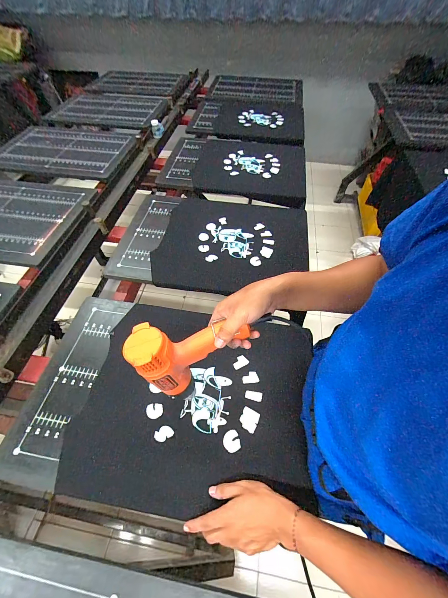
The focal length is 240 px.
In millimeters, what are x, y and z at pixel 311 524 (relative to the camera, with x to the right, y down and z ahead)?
(126, 322, 353)

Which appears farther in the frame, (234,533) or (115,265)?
(115,265)

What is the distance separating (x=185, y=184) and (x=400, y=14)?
201.4 cm

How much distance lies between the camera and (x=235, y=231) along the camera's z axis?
0.83 metres

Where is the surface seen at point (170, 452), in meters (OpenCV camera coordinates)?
(-0.101, 0.293, 0.472)

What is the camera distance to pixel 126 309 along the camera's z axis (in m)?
0.65

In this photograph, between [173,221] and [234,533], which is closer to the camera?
[234,533]

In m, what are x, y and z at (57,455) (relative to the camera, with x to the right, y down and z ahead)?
(-0.315, 0.295, 0.470)

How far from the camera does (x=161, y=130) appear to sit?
3.973ft

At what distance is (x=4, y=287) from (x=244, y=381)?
0.72 metres

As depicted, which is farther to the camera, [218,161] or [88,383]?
[218,161]

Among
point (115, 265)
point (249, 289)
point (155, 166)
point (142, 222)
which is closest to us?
point (249, 289)

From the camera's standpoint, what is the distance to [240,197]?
1087mm

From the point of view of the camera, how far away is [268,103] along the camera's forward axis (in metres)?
1.96

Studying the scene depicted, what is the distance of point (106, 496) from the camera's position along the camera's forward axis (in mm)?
434

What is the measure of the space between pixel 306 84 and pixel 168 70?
3.235ft

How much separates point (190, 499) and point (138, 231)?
2.404 feet

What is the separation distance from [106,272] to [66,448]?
1.466ft

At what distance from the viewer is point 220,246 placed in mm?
789

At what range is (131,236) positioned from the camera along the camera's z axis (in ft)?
2.65

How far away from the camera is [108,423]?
19.80 inches

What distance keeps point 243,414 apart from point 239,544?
0.620ft

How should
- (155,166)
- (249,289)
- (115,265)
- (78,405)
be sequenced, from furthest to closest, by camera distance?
(155,166)
(115,265)
(78,405)
(249,289)
